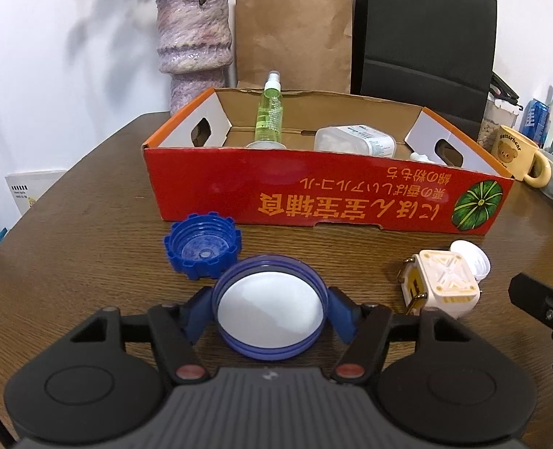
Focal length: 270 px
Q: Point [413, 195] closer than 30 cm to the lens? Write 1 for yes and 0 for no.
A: 1
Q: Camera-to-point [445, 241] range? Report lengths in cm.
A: Approximately 21.7 cm
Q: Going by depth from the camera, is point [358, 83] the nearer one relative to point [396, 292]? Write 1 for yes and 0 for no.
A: 0
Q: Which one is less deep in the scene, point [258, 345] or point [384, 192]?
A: Point [258, 345]
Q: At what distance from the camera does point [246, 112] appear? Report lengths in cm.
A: Approximately 38.0 cm
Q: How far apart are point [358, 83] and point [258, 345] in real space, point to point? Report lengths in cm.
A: Approximately 42.5 cm
